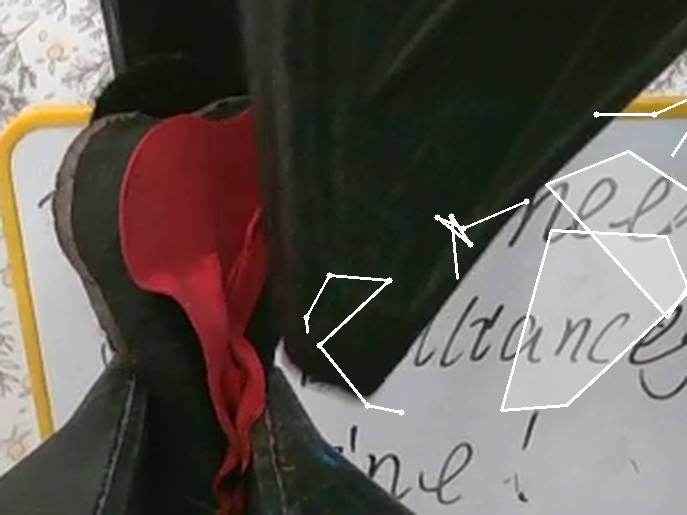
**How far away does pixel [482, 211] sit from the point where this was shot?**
Roughly 10.5 cm

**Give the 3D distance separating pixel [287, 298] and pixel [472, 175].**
Roughly 2.5 cm

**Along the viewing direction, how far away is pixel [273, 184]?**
Roughly 9.5 cm

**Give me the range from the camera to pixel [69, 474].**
Roughly 9.1 cm

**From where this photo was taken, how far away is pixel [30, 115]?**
Roughly 27.9 cm

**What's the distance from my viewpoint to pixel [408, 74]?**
Roughly 9.5 cm

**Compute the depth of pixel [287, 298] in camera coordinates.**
Roughly 10.0 cm

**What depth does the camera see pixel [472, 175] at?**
Roughly 10.3 cm

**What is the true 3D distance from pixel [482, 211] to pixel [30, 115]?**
Roughly 21.3 cm

